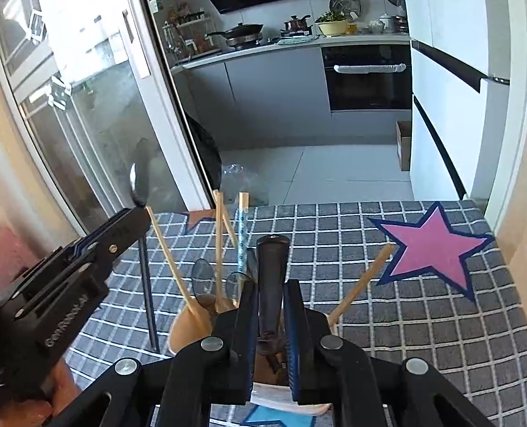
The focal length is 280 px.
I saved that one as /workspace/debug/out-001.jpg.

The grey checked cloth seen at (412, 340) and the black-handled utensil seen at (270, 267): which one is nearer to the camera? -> black-handled utensil
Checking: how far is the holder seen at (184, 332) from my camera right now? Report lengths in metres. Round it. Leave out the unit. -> 0.26
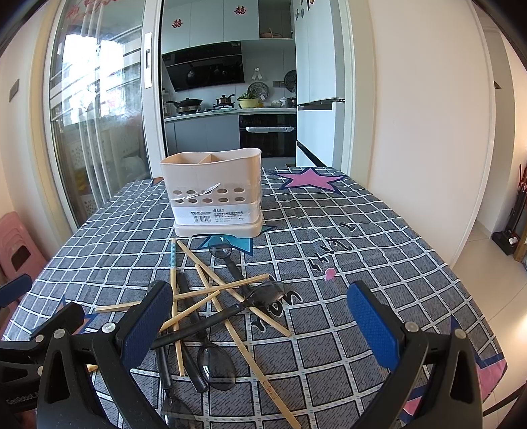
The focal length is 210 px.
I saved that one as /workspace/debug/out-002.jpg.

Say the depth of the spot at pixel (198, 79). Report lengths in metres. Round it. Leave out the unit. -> 1.99
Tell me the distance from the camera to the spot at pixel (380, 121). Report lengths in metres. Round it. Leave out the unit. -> 0.49
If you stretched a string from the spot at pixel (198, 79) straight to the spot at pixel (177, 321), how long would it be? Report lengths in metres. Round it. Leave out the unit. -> 2.60
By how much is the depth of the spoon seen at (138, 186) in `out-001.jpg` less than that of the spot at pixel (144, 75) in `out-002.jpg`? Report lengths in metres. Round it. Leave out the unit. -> 0.31
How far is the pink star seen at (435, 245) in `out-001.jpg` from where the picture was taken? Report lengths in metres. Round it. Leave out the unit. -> 0.42
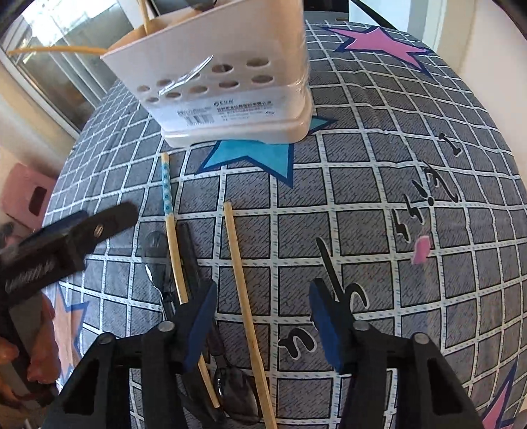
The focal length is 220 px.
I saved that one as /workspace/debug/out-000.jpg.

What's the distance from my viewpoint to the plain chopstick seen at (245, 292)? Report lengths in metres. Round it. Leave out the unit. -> 0.14
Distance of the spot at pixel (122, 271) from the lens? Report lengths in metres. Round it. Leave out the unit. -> 0.17
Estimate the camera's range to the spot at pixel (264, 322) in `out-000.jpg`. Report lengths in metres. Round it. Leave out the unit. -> 0.13
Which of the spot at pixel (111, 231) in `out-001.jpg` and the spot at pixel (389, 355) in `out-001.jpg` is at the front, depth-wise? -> spot at pixel (111, 231) in `out-001.jpg`
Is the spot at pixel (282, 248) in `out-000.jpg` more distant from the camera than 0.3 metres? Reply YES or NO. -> NO.
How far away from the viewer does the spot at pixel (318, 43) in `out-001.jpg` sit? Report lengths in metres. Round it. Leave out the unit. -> 1.52
